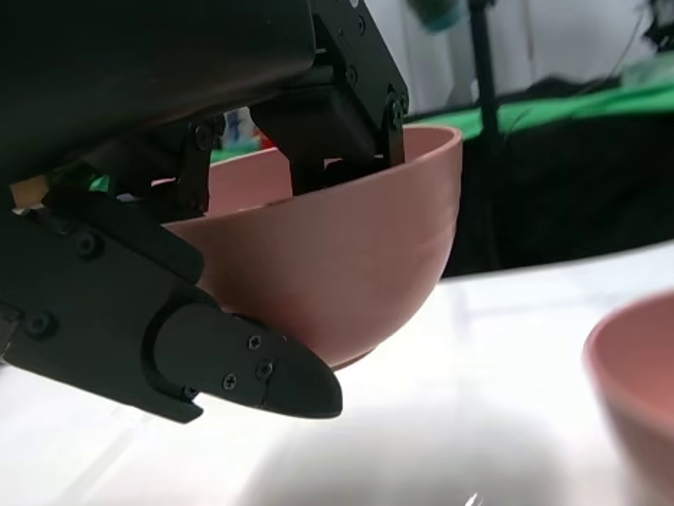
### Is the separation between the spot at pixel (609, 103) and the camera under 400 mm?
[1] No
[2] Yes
1

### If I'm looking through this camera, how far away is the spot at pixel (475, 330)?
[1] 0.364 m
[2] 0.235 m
1

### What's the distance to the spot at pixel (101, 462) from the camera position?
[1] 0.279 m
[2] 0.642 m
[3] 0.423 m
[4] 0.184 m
1

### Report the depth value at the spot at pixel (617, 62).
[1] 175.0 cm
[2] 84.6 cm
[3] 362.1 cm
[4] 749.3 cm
1

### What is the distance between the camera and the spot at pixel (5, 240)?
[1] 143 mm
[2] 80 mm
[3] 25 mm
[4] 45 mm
2

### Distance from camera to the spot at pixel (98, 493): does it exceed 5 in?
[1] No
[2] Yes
2

